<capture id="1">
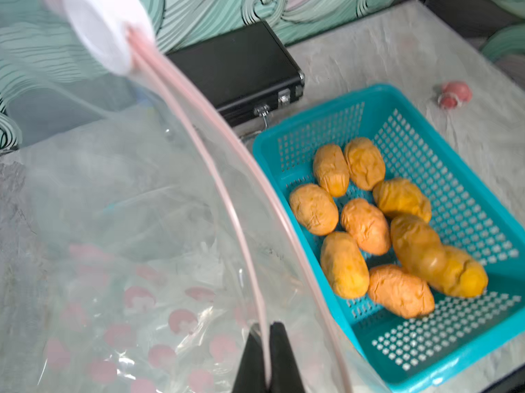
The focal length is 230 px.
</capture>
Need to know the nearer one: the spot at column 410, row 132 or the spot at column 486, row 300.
The spot at column 486, row 300
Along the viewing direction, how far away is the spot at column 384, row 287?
~32.4 cm
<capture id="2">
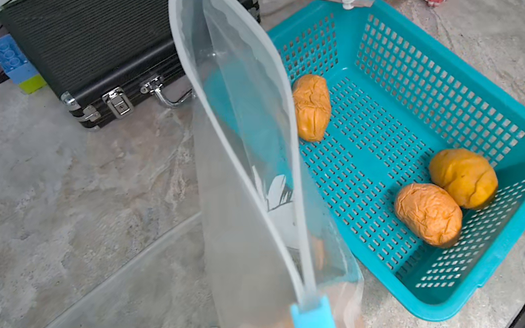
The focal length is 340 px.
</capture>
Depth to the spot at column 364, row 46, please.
~49.8 cm
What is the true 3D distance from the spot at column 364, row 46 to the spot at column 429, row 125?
~14.6 cm
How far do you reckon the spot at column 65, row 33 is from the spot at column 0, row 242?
~26.7 cm
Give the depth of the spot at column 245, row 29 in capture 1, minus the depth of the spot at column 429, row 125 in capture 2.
8.5 cm
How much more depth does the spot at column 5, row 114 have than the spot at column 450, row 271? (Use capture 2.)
~26.1 cm
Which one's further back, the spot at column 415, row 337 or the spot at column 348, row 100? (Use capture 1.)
The spot at column 348, row 100
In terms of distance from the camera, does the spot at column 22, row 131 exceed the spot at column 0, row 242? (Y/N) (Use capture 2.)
Y
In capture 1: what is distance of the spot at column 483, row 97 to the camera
~50.6 cm
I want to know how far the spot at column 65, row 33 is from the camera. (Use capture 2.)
~54.2 cm
